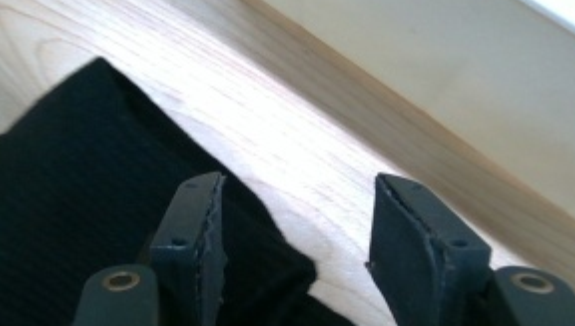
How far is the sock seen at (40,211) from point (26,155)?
1.8 cm
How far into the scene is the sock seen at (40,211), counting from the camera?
12.3 cm
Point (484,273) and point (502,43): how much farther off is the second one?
3.7 cm
